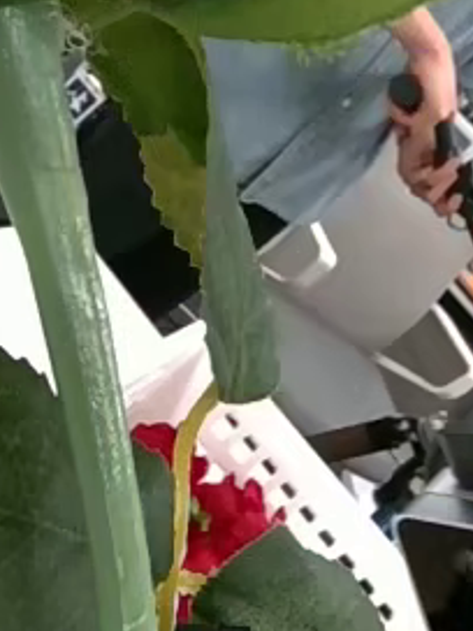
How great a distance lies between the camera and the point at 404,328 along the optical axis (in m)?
2.291

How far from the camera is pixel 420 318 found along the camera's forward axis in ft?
7.926

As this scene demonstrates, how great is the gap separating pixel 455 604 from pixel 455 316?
8.530 feet

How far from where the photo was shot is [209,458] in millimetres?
801

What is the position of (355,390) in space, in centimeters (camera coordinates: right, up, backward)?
(26.9, -16.5, -214.2)

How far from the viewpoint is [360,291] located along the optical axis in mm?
2186

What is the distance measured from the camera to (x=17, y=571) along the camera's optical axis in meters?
0.090

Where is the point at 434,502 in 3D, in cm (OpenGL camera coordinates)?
(4.5, -4.2, -22.1)

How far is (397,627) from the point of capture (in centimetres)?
79.4

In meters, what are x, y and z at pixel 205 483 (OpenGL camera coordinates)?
(-0.026, -0.133, -0.753)

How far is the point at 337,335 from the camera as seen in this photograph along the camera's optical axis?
229.4cm

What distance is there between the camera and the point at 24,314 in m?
0.822

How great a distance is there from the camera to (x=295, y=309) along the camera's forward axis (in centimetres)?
220.6
